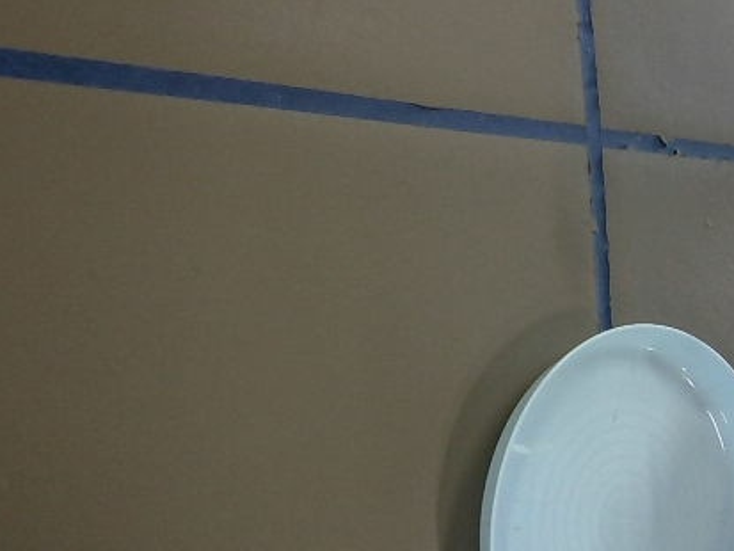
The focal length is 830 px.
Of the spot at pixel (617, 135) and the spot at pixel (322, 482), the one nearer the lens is the spot at pixel (322, 482).
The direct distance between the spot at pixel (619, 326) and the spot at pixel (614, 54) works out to 14.2 cm.
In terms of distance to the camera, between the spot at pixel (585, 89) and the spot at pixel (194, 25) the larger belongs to the spot at pixel (585, 89).
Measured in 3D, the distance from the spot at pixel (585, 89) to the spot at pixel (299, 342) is 19.9 cm.
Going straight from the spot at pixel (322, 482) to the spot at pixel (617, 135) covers 22.9 cm.
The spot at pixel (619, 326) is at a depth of 40.4 cm.
